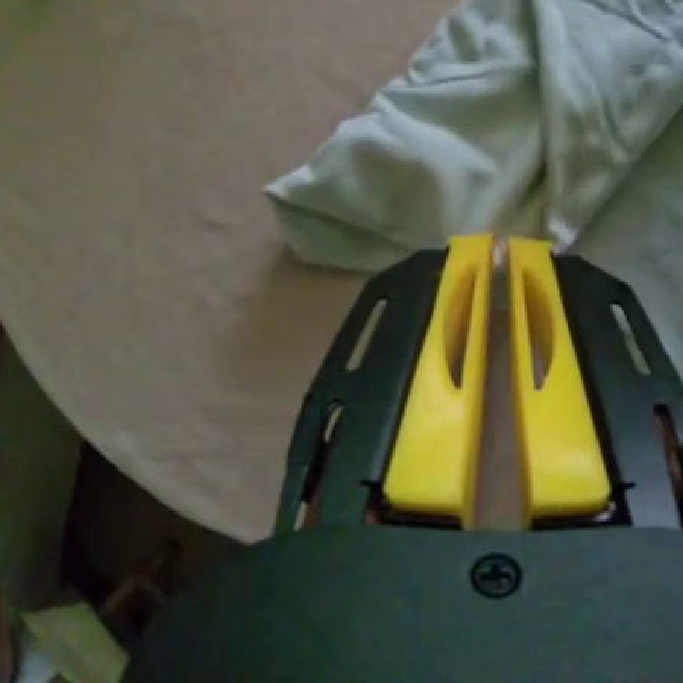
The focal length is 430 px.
the spot at pixel (138,154) distance from viewpoint: 223 millimetres.
the spot at pixel (204,28) observed depth: 201 millimetres.
the spot at pixel (553,211) range from camera: 159 millimetres.
the spot at pixel (600,20) observed depth: 128 millimetres.
the spot at pixel (272,492) distance from viewpoint: 229 millimetres.
the spot at pixel (648,155) camera range: 143 millimetres.
depth to the spot at pixel (566,176): 149 millimetres.
Euclidean the spot at pixel (600,20)–the spot at pixel (272,492): 283 millimetres.
